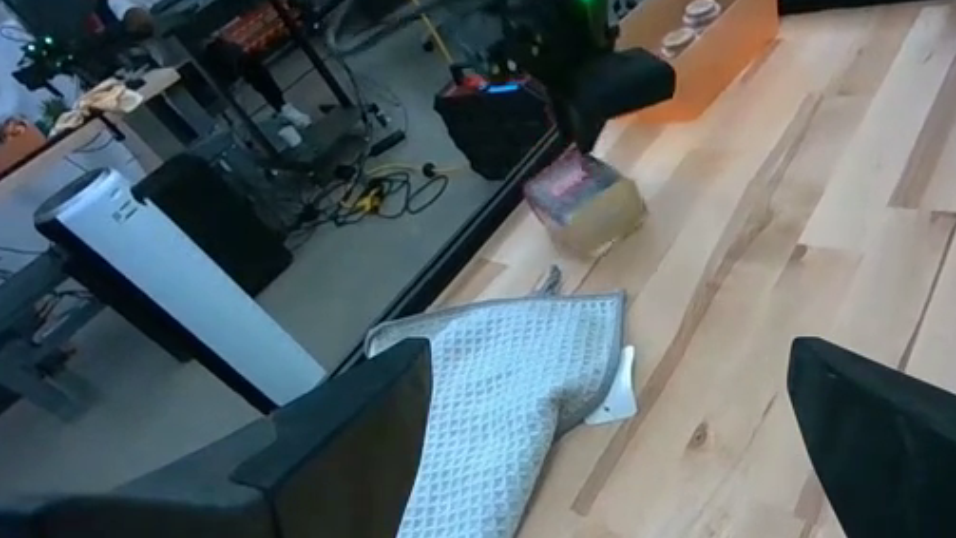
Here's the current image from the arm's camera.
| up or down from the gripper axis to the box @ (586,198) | down |
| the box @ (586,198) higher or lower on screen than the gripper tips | higher |
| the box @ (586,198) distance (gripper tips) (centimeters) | 38.4 |
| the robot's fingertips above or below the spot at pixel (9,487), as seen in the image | above |
